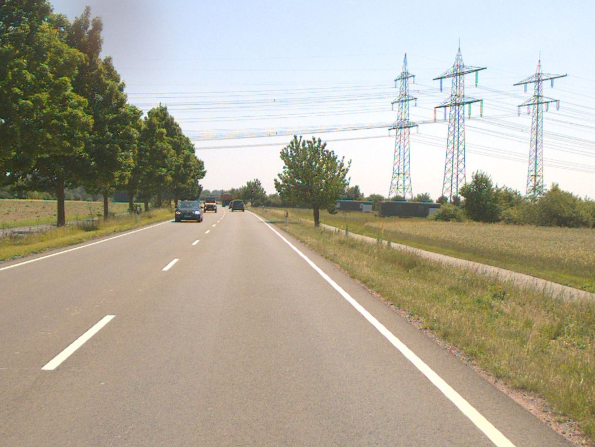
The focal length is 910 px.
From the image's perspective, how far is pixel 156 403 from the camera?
23.2ft

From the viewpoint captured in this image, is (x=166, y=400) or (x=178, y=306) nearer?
(x=166, y=400)

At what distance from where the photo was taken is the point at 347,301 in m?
14.5

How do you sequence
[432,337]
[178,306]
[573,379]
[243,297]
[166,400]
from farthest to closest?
1. [243,297]
2. [178,306]
3. [432,337]
4. [573,379]
5. [166,400]

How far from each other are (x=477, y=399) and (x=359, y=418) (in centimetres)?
115

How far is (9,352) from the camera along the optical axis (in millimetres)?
9196

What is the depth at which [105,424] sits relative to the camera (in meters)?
6.30

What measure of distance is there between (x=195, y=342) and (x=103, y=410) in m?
3.32

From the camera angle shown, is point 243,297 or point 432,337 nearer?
point 432,337

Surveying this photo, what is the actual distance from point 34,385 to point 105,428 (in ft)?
5.70

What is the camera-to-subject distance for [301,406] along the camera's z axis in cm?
693

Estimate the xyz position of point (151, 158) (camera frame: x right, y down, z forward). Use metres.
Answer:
(-12.22, -5.12, 75.69)

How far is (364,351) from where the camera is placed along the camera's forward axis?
31.1ft

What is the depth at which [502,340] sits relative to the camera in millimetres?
10515

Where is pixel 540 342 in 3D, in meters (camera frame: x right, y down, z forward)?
(2.88, 1.34, 10.92)

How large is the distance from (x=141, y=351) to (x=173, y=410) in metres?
2.60

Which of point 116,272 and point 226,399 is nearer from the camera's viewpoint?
point 226,399

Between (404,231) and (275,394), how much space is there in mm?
62201

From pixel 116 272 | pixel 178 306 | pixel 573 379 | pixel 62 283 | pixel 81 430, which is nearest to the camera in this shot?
pixel 81 430

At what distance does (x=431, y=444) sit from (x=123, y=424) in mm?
2129

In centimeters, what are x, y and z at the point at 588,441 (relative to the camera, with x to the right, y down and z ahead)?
(192, 137, 611)

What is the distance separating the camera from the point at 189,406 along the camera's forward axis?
6.86m

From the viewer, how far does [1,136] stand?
2947cm
